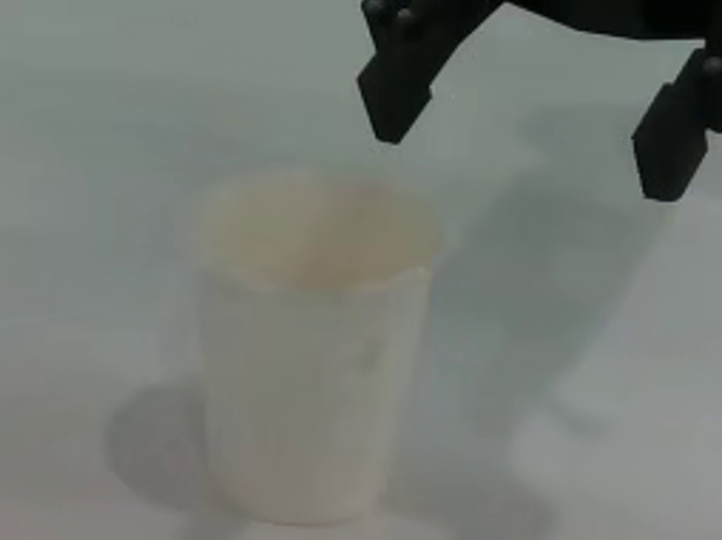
What does the cup measure across?
=> 60 millimetres
What's the overall length of the cup?
=> 100 millimetres
